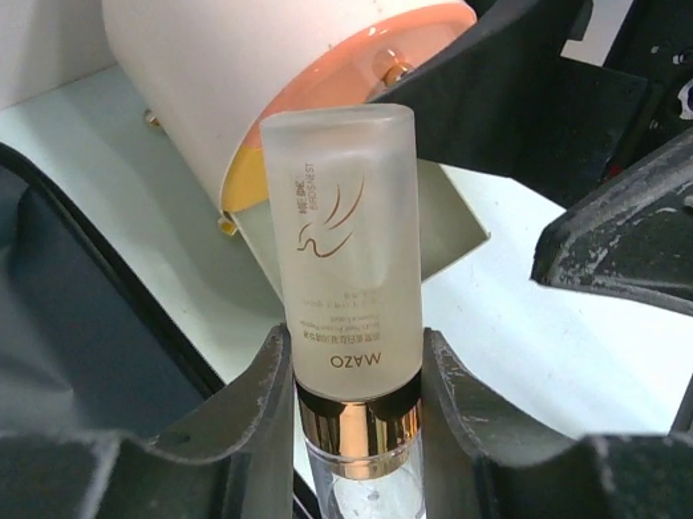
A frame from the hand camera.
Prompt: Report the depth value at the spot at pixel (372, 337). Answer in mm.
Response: around 128 mm

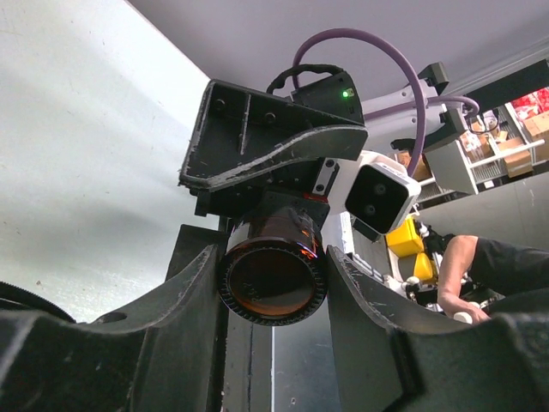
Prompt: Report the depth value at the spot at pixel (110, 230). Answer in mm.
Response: around 444 mm

